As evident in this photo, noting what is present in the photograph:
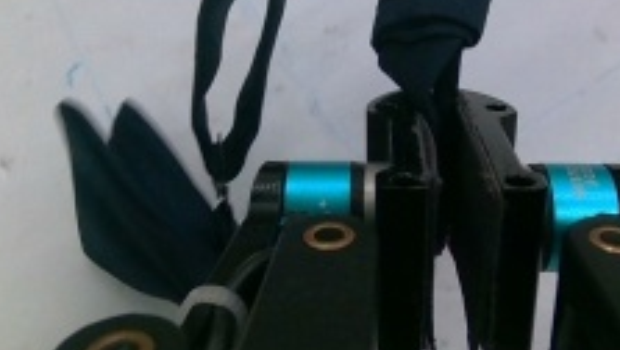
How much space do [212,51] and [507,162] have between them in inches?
5.20

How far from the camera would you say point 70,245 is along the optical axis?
177mm

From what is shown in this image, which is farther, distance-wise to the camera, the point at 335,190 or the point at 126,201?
the point at 126,201

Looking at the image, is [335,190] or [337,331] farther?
[335,190]

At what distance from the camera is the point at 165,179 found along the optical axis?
0.179m

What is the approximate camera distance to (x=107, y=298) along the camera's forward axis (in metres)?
0.170

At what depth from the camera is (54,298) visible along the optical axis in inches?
6.76

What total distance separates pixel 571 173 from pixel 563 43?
0.387 ft

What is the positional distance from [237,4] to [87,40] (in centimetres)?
5.0

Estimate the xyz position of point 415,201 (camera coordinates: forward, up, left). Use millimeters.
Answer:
(83, -4, -15)

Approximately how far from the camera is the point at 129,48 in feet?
0.655

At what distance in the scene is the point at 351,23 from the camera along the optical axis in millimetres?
194

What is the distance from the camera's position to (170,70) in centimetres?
19.5

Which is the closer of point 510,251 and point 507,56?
point 510,251

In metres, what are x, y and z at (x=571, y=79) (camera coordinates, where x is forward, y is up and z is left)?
(0.178, 0.030, -0.081)

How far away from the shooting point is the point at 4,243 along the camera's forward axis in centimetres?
17.9

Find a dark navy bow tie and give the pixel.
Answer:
(421,15)
